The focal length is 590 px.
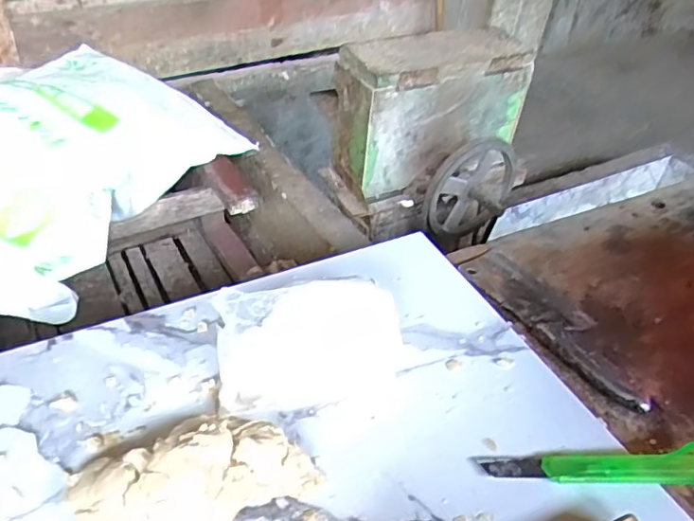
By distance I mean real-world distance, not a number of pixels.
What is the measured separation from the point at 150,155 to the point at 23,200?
0.215 metres

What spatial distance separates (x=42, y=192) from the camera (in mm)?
896

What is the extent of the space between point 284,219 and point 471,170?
383 millimetres

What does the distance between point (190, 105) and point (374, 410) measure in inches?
31.64

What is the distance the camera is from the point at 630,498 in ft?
1.515

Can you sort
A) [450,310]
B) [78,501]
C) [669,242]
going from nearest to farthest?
1. [78,501]
2. [450,310]
3. [669,242]

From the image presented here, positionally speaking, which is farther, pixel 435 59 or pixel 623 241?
pixel 435 59

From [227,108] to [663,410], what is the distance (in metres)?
1.144

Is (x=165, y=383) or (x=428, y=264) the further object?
(x=428, y=264)

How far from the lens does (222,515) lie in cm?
41.6

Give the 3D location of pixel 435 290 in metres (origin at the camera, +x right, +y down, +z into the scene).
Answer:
(0.097, 0.033, 0.646)

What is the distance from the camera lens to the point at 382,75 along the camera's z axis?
923mm

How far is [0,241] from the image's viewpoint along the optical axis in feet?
2.877

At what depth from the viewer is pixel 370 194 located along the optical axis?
105.2 cm

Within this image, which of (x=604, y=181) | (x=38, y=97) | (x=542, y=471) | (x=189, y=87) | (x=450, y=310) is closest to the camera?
(x=542, y=471)

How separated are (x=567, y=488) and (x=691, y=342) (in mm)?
265

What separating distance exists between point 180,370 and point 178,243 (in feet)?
2.567

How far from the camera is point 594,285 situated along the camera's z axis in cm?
68.8

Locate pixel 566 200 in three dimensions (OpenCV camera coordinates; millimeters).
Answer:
(754, -206, 2010)

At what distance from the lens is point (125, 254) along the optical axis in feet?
4.070

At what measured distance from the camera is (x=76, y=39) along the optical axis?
4.527 ft

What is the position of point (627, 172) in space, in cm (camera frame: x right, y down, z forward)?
(103.2, -32.2, 215.6)

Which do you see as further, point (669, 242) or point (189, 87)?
point (189, 87)
